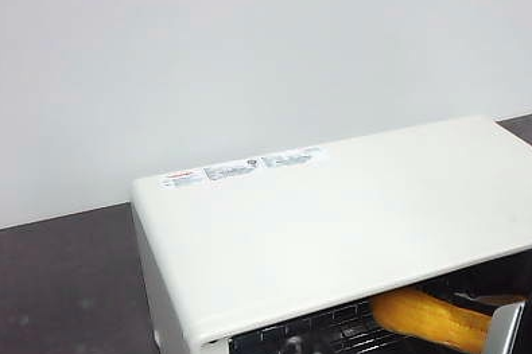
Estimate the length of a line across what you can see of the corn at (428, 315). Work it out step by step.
Physical size ≈ 3.2 cm
Endpoints: (422, 340), (434, 297)
Size in pixels = √((434 − 422)² + (340 − 297)²) = 45 px
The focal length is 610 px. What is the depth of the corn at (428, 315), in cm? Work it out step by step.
Distance from the camera = focal length × physical size / size in pixels = 610 × 3.2 / 45 = 43.4 cm
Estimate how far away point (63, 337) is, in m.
0.652
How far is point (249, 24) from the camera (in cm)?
80.6
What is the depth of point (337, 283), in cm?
40.2
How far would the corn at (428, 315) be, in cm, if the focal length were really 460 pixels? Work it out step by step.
Distance from the camera = focal length × physical size / size in pixels = 460 × 3.2 / 45 = 32.7 cm
